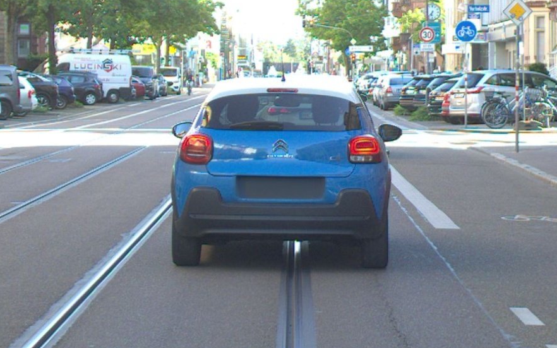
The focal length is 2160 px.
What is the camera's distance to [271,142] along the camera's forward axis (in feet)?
52.9

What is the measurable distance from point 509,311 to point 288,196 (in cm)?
245

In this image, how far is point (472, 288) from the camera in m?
15.5

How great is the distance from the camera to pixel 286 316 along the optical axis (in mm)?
13605

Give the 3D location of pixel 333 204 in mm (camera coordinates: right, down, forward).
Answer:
(405, 225, 16035)

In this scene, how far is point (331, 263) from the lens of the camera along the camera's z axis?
17332mm

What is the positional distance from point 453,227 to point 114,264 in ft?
17.4

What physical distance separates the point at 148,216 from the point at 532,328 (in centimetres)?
971

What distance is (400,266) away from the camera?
16534mm

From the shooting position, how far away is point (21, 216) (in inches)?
897

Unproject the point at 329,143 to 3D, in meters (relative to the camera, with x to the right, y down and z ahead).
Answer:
(0.38, -0.23, 16.10)

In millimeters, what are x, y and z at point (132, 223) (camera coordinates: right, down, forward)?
(-1449, 488, 21609)

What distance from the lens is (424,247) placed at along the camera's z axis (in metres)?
19.2

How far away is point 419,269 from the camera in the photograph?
1687 centimetres

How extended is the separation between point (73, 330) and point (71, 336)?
44cm

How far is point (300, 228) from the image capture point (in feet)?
52.6
